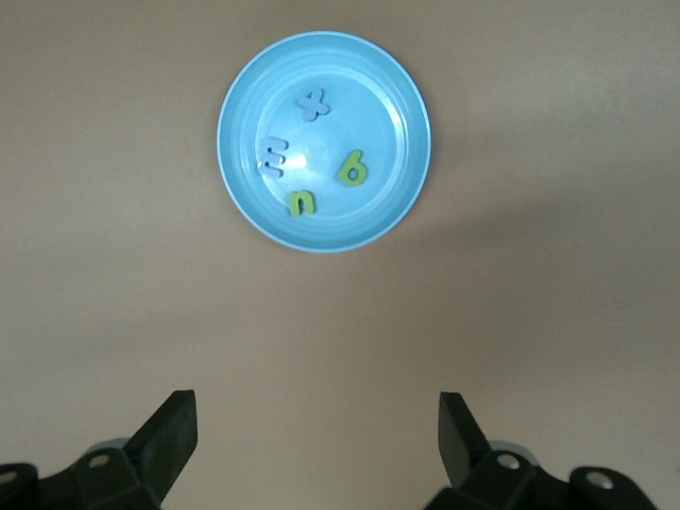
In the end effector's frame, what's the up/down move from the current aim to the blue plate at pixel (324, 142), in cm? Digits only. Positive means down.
-15.5
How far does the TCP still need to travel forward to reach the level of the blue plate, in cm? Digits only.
25.3
